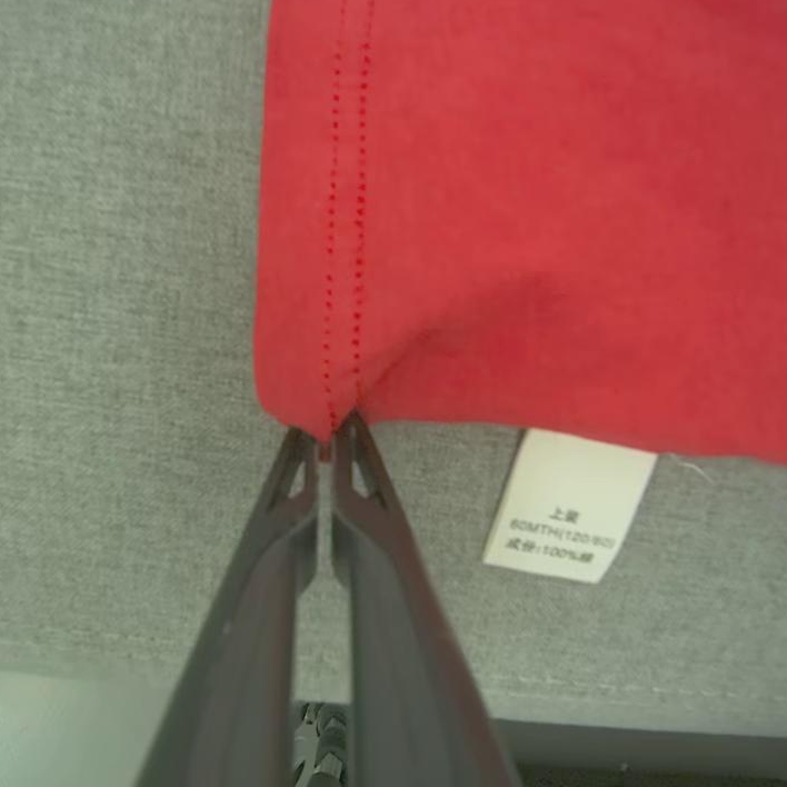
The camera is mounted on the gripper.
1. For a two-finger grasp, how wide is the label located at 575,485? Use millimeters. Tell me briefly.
In reality, the label located at 575,485 is 27 millimeters wide.
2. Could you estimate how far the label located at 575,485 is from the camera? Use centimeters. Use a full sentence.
Looking through the camera, the label located at 575,485 is about 10 centimeters away.
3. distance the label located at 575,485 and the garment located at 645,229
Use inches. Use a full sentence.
In the real scene, the label located at 575,485 and the garment located at 645,229 are separated by 2 inches, point to point.
